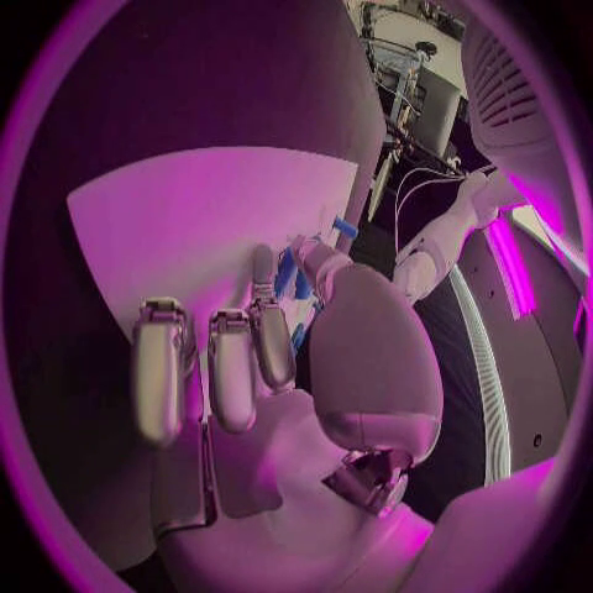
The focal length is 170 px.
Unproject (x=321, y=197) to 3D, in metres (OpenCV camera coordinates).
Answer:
(0.038, -0.101, 0.199)

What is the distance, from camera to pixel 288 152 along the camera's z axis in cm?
11.4

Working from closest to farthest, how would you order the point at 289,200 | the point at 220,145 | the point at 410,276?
the point at 220,145 → the point at 289,200 → the point at 410,276

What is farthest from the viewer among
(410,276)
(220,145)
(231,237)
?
(410,276)

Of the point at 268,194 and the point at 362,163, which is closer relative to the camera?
the point at 268,194

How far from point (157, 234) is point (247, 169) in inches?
2.40

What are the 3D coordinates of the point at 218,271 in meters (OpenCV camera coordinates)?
(-0.049, -0.013, 0.103)

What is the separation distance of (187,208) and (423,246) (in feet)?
1.52

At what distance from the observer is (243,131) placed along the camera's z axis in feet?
0.25

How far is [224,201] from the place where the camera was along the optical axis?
8.6cm

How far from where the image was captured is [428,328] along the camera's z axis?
4.424 feet

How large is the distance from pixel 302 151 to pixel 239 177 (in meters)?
0.07

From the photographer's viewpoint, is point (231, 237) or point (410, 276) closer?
point (231, 237)

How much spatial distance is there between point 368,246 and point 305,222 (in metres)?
1.92

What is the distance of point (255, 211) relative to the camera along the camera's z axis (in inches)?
4.40

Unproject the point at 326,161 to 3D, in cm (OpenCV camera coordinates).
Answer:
(4.2, -13.0, 17.4)

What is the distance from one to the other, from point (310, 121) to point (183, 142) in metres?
0.12

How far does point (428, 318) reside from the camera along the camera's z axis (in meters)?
1.42

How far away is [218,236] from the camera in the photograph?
0.302 feet

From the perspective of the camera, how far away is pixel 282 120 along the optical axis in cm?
9.5

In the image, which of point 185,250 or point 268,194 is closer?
point 185,250

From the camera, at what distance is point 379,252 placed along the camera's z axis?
184.4 centimetres

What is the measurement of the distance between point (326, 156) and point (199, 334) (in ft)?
0.65
